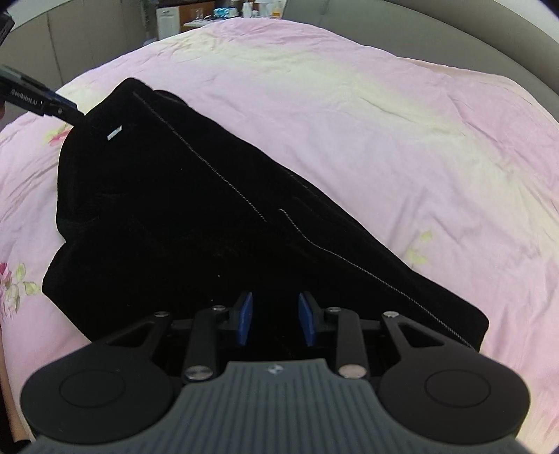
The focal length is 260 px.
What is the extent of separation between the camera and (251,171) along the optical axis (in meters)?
0.298

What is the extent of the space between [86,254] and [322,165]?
1.001ft

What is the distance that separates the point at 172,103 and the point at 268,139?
0.172 metres

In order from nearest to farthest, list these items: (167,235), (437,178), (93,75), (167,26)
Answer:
(167,235), (437,178), (93,75), (167,26)

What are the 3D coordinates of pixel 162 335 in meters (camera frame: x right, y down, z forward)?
(-0.037, 0.033, 0.073)

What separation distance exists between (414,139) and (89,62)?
9.998 ft

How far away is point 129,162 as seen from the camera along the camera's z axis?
30.9cm

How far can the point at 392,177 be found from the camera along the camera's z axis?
32.9cm

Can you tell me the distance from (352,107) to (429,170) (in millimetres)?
199

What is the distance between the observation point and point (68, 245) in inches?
9.03

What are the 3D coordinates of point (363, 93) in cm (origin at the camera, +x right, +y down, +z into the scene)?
(18.9, -31.1, 48.8)

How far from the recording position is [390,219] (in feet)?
0.919

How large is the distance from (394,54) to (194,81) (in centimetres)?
82.4

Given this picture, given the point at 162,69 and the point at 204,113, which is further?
the point at 162,69

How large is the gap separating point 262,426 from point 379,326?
0.062m

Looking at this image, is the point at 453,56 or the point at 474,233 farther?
the point at 453,56

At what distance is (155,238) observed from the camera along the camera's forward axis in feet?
0.801

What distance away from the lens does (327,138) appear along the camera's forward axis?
37.1 cm

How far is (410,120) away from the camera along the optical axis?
1.442 feet

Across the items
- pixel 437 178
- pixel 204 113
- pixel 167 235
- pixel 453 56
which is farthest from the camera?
pixel 453 56

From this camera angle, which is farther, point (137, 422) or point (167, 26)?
point (167, 26)

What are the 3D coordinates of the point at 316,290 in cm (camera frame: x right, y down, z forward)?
(3.1, 4.4, 20.2)

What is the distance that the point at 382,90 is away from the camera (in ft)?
1.673
